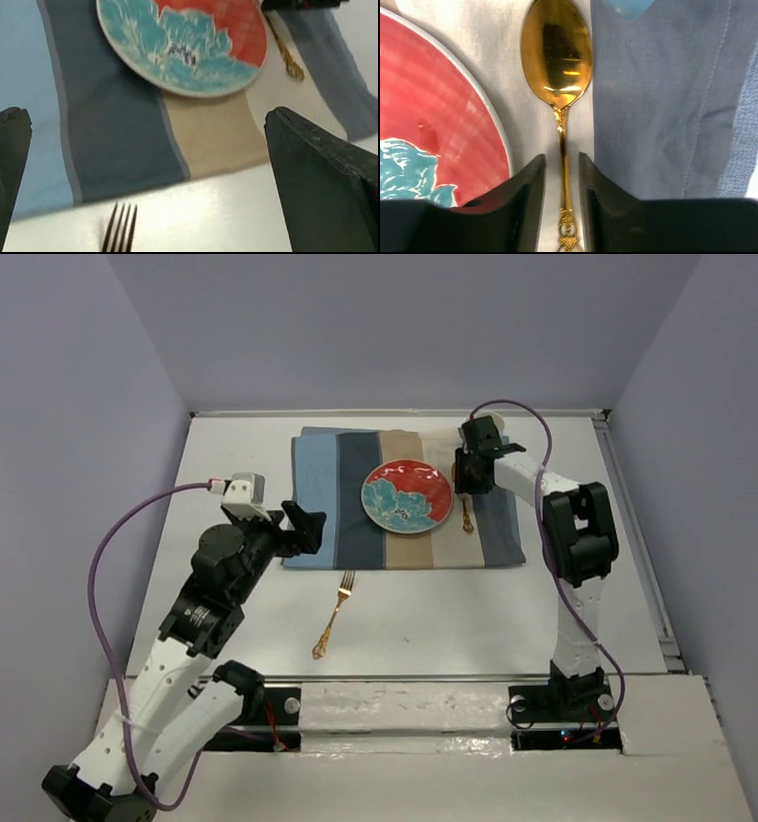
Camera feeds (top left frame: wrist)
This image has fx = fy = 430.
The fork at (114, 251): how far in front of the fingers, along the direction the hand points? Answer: Around 0.028m
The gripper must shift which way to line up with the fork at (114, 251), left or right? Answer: Left
